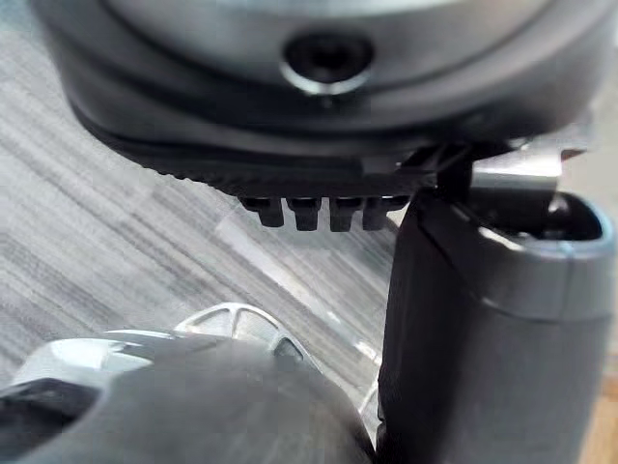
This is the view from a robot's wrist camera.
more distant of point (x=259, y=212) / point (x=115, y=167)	point (x=115, y=167)
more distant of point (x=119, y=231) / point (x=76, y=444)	point (x=119, y=231)
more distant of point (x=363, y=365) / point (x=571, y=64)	point (x=363, y=365)
